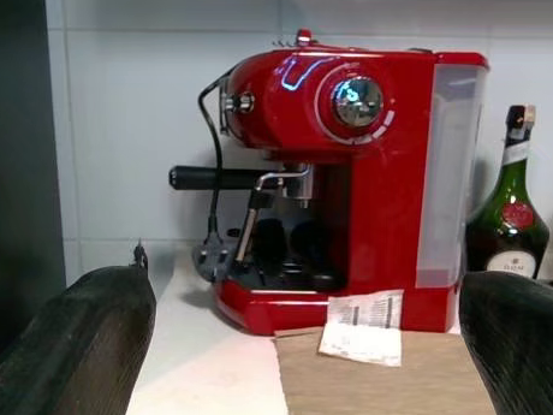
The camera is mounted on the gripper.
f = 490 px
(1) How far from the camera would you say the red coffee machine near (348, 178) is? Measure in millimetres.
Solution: Measured from the camera, the red coffee machine near (348, 178) is 483 millimetres away.
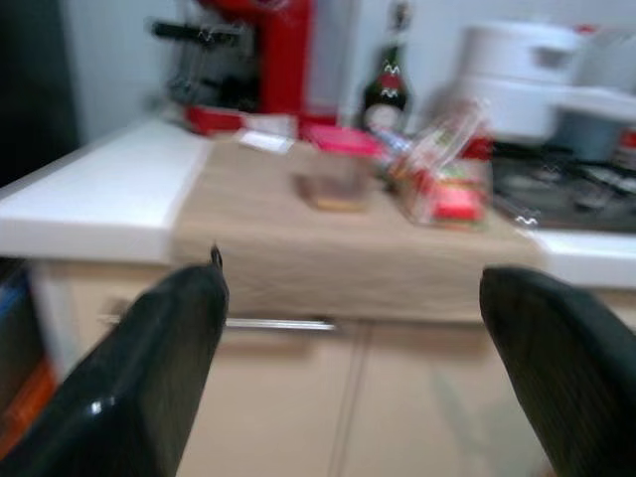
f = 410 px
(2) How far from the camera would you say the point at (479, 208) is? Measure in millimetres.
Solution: Measured from the camera, the point at (479, 208) is 375 millimetres away.
